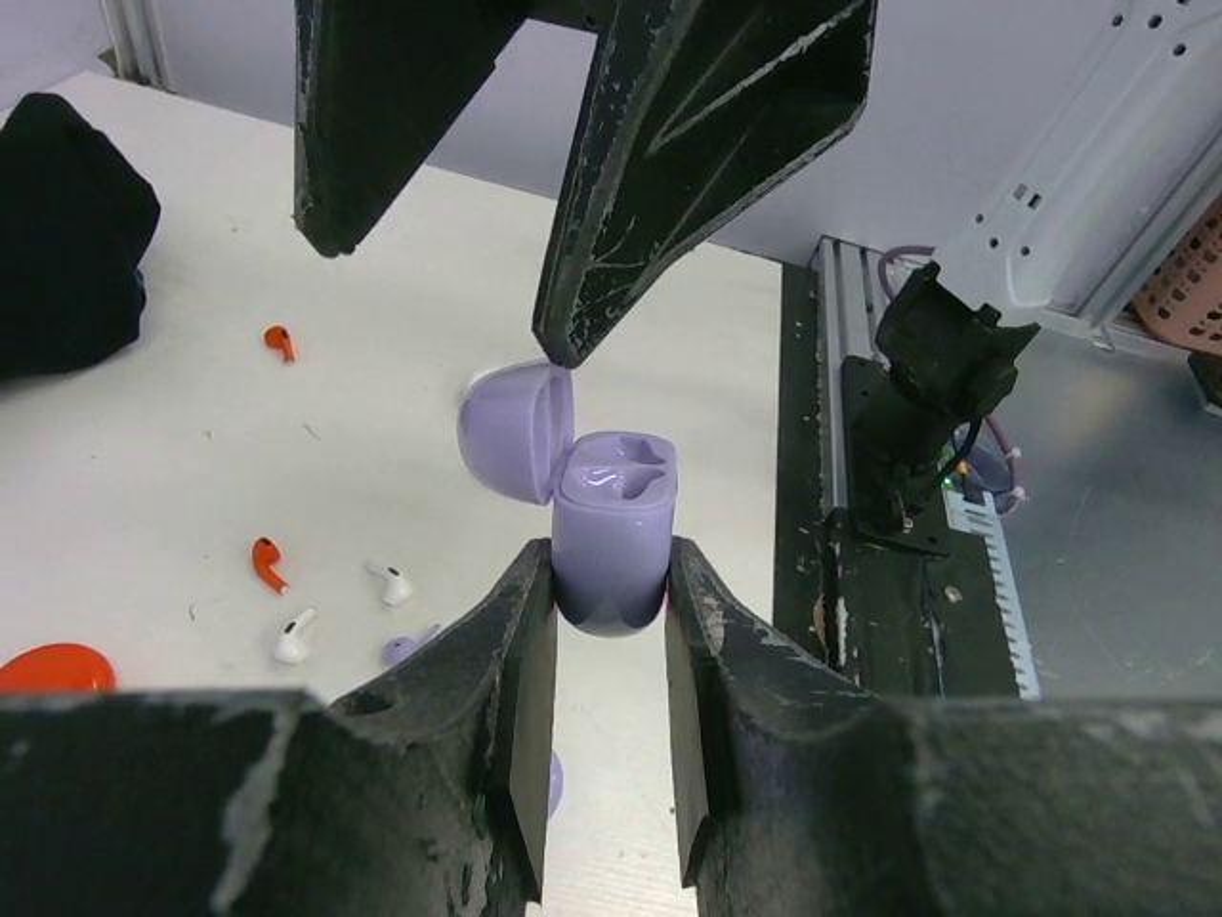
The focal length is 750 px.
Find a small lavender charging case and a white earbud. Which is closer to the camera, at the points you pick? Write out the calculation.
Small lavender charging case: at (608, 486), depth ≈ 12.2 cm
White earbud: at (291, 650), depth ≈ 36.3 cm
Compare the depths: 12.2 < 36.3
Closer to the camera: small lavender charging case
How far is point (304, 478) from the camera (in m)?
0.445
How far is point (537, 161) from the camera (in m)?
0.780
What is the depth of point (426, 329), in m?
0.559
